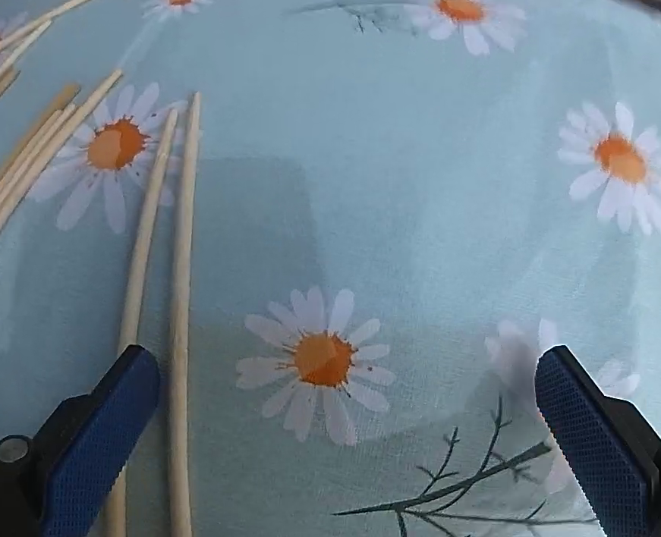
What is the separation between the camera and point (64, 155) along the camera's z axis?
14.9 centimetres

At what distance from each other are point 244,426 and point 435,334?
0.06 meters

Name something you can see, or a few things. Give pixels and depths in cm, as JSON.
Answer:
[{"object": "daisy cloth", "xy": [420, 189], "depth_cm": 14.3}]

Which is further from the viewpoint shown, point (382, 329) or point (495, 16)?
point (495, 16)

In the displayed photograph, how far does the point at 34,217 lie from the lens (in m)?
0.14

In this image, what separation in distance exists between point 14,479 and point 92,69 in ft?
0.56

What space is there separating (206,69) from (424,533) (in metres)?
0.17

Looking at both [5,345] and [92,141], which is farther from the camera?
[92,141]

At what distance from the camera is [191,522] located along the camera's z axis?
103mm

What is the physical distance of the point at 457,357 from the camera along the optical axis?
0.12 metres

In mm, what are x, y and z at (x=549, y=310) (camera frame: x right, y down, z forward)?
(63, 13, 126)

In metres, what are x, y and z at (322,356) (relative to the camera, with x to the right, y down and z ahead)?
(-0.002, 0.023, 0.122)

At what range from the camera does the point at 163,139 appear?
15.1 centimetres

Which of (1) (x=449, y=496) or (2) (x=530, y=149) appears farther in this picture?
(2) (x=530, y=149)

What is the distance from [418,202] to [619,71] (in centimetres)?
12.6

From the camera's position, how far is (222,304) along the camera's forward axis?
12.8 centimetres

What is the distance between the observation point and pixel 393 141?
150 mm

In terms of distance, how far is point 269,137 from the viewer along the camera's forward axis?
151 millimetres
